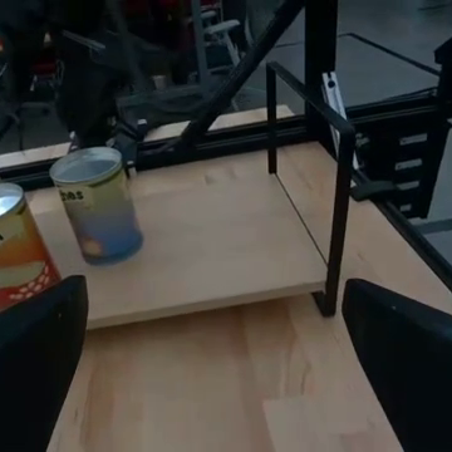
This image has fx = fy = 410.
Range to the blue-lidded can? The depth is 372 millimetres.
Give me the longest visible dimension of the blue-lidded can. I make the blue-lidded can about 112 millimetres.
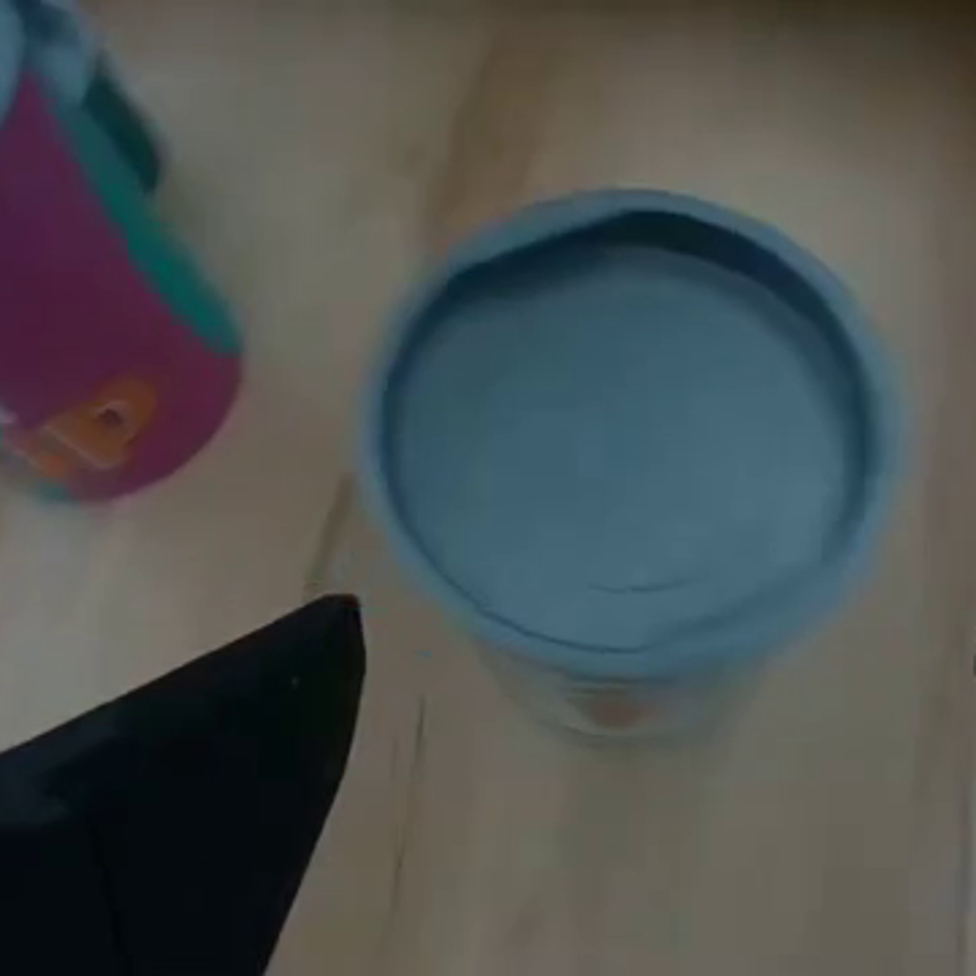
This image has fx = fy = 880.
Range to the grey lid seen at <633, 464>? The depth is 107 millimetres.
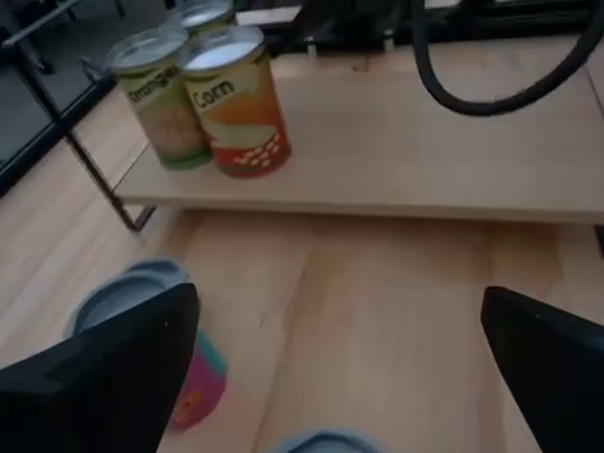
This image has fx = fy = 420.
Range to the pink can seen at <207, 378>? The depth is 252 millimetres.
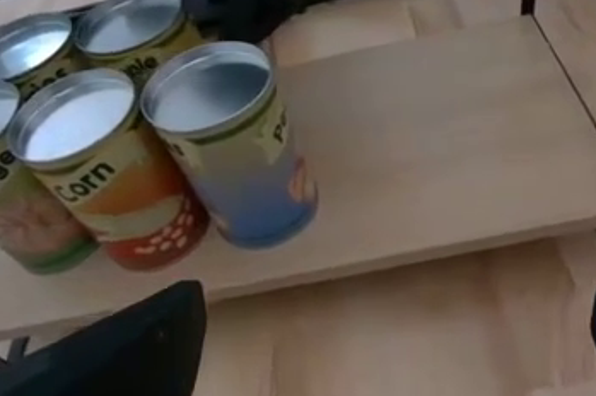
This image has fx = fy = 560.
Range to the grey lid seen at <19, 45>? The depth is 334 millimetres.
